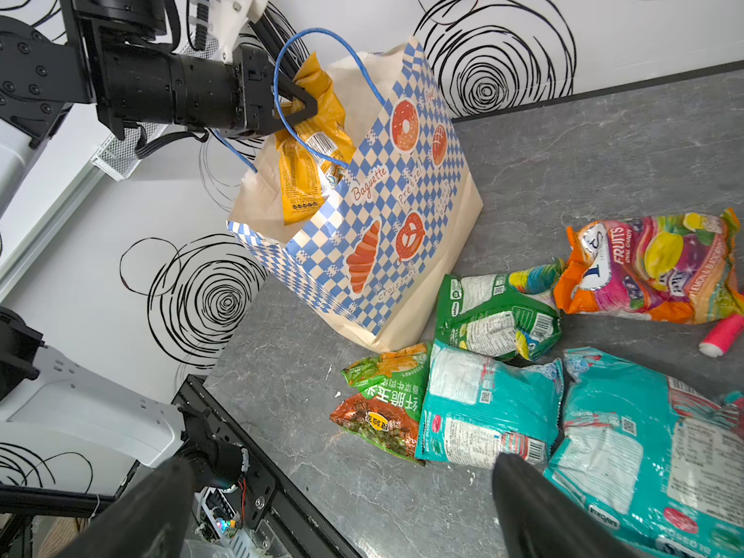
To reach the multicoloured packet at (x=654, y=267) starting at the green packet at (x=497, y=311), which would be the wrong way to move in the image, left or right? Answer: left
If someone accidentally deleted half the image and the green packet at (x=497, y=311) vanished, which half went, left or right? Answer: right
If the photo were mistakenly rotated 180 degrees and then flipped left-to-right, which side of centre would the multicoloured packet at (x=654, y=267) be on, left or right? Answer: right
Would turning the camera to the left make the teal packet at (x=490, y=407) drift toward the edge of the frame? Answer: yes
